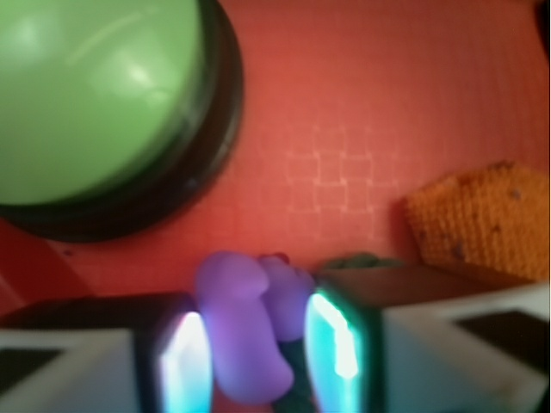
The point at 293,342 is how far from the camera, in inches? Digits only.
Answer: 3.0
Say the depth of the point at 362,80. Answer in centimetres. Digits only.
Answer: 8.7
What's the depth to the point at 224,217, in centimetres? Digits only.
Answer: 8.1
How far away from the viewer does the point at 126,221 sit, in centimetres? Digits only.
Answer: 6.8
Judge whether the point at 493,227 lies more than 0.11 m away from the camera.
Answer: no
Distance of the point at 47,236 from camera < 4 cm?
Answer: no
